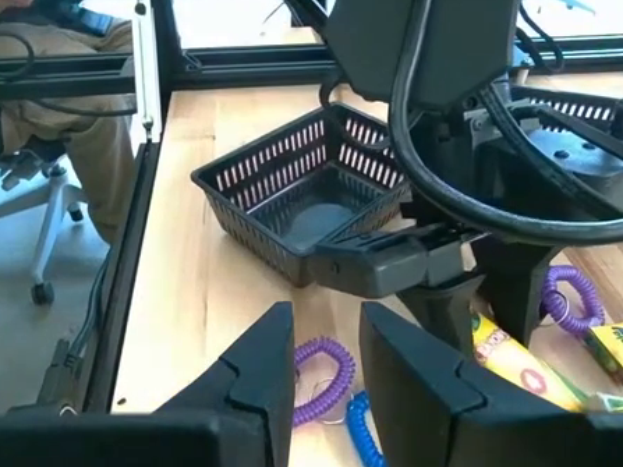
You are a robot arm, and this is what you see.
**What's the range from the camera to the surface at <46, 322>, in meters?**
Close to 1.241m.

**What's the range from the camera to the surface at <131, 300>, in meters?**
Close to 0.302m.

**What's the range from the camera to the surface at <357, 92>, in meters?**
Close to 0.170m.

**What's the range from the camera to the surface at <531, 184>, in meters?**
Close to 0.206m.

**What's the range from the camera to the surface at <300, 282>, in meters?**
Close to 0.303m.

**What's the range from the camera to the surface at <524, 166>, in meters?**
Close to 0.207m.

